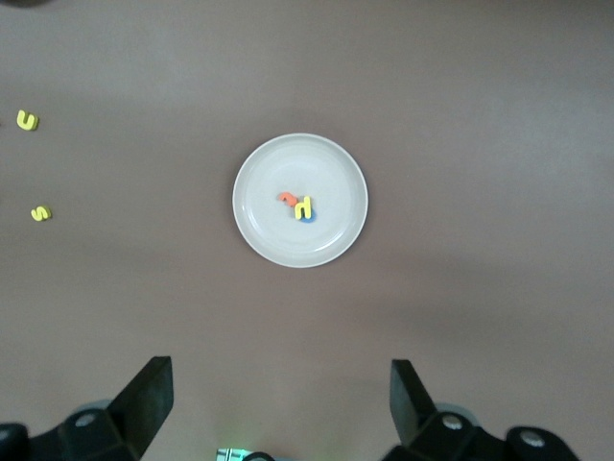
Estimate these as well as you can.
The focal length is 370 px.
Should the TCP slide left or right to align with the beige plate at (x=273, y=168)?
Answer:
left
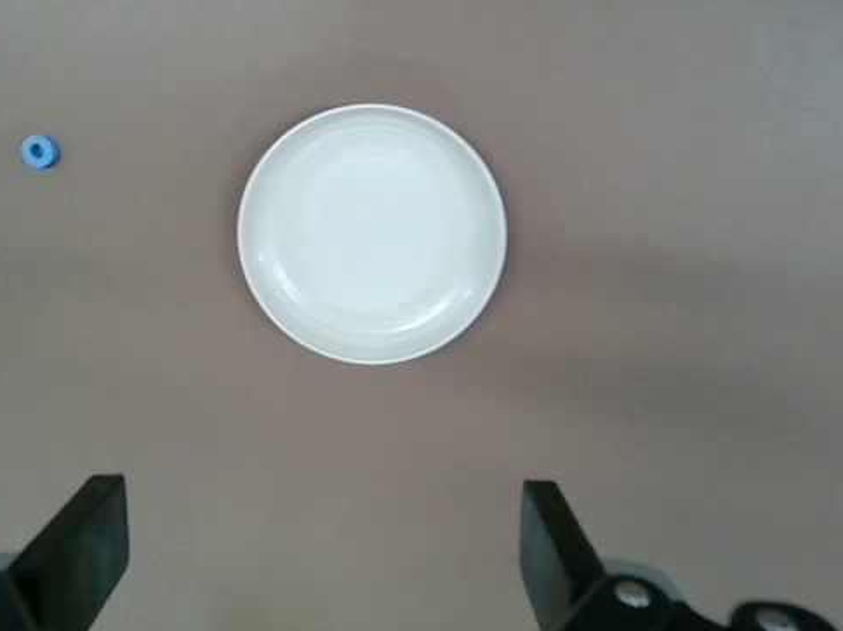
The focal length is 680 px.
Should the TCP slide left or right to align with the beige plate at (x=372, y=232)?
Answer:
right
